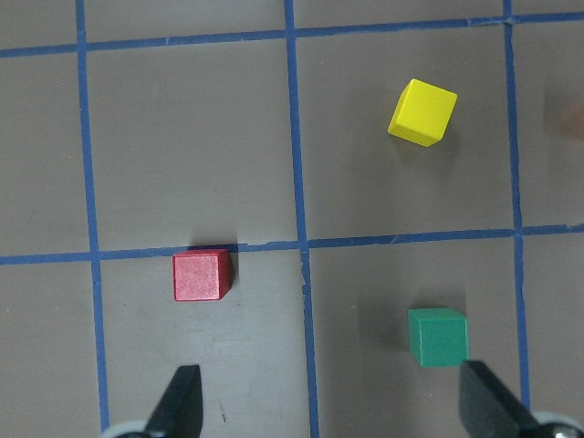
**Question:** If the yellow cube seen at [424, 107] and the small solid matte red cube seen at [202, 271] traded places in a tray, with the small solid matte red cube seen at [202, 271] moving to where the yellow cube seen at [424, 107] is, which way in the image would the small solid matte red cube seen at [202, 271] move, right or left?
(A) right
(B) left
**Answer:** (A) right

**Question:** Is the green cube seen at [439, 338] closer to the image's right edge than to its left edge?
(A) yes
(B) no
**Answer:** (A) yes

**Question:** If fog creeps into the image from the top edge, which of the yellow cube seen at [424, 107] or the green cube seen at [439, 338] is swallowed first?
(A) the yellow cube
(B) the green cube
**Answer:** (A) the yellow cube

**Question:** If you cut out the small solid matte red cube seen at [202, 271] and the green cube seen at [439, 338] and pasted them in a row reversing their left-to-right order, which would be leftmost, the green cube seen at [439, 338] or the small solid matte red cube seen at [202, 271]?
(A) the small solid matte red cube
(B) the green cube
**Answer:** (B) the green cube

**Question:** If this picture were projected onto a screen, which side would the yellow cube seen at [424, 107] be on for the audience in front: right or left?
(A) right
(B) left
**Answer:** (A) right

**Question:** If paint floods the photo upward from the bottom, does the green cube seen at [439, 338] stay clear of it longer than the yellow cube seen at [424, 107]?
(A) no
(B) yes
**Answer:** (A) no

